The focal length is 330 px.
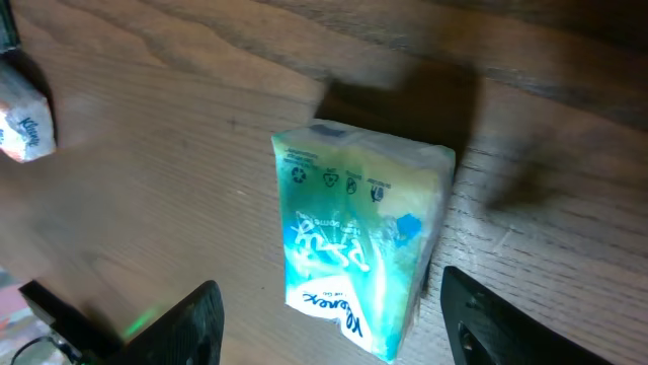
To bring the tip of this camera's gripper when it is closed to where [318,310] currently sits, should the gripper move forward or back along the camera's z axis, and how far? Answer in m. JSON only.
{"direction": "forward", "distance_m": 0.020}

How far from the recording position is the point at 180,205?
0.632ft

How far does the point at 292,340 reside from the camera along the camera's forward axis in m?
0.20

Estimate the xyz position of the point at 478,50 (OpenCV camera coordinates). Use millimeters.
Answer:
(41, -34, 85)

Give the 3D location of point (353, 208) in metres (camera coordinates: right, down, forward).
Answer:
(0.009, 0.008, 0.092)

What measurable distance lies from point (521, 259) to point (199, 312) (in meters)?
0.10

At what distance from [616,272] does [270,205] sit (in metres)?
0.12

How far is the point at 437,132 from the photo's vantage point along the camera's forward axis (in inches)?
3.93

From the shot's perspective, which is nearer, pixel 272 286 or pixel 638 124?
pixel 638 124

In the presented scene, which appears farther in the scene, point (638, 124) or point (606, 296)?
point (606, 296)

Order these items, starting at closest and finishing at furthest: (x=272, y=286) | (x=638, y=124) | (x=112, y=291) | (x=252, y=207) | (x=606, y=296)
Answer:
(x=638, y=124) → (x=606, y=296) → (x=252, y=207) → (x=272, y=286) → (x=112, y=291)

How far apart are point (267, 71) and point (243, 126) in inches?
1.11

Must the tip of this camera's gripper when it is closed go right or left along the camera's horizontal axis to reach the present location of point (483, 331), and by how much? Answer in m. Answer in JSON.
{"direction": "right", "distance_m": 0.035}

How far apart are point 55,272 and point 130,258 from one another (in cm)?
24.3

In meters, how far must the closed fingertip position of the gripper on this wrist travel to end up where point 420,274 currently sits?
0.03

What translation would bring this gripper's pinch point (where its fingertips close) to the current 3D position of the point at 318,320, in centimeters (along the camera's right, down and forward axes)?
(-0.1, 4.1, 8.2)

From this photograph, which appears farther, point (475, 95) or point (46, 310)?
point (46, 310)

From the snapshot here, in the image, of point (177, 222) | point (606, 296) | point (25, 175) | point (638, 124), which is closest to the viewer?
point (638, 124)

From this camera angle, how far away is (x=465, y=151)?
0.10 meters

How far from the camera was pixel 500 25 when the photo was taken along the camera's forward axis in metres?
0.08

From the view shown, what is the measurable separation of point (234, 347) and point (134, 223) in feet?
0.39

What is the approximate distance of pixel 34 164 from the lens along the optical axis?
0.924 feet

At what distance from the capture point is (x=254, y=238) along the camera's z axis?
0.17m

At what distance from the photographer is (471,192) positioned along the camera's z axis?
0.10 m

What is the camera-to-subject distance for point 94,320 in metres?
0.43

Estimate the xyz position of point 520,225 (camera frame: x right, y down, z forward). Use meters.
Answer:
(0.061, 0.014, 0.100)

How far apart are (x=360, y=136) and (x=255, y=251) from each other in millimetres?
103
